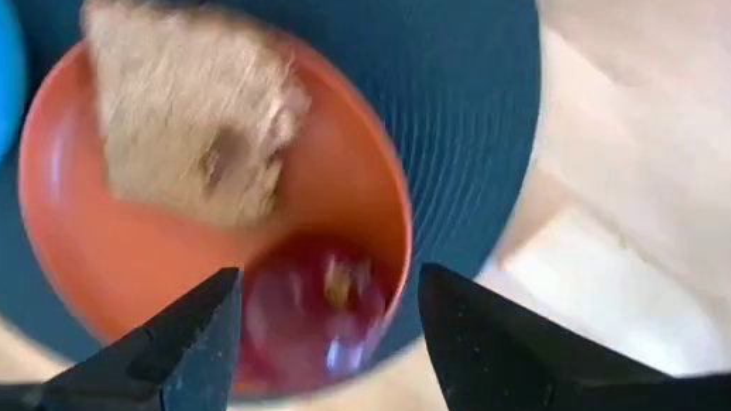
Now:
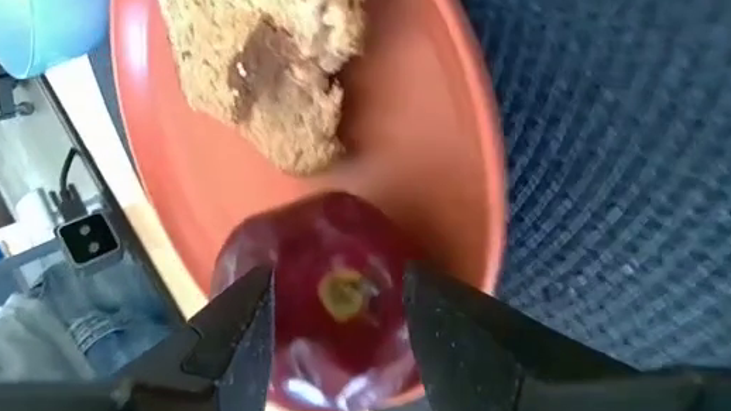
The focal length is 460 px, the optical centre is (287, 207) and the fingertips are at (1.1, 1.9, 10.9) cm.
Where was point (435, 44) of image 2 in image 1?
[338, 122]
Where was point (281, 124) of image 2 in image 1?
[230, 194]
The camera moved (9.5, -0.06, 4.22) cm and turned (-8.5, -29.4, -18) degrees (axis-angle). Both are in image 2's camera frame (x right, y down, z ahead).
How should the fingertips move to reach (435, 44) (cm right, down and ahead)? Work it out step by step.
In image 1: (338, 122)
Lens distortion: small
Without the rotation = (338, 122) rotated by (8.5, 29.4, 18) degrees = (670, 89)
Shift in x = 670 - 435 = 235 px
Pixels from centre = 670 - 287 = 383 px
Depth = (focal length * move right - pixels from centre * move ahead) / shift = (460 * 9.5 - 383 * 4.22) / 235 = (4370 - 1616.26) / 235 = 2753.74 / 235 = 11.7 cm
Right of the camera = (x - centre x) * depth / focal length = (435 - 287) * 11.7 / 460 = 3.8 cm
Down from the camera = (y - centre y) * depth / focal length = (44 - 207) * 11.7 / 460 = -4.1 cm
From the fingertips = (right, down, depth) - fingertips = (3.8, -4.1, 11.7) - (1.1, 1.9, 10.9) = (2.7, -6.0, 0.8) cm
Between the fingers? no
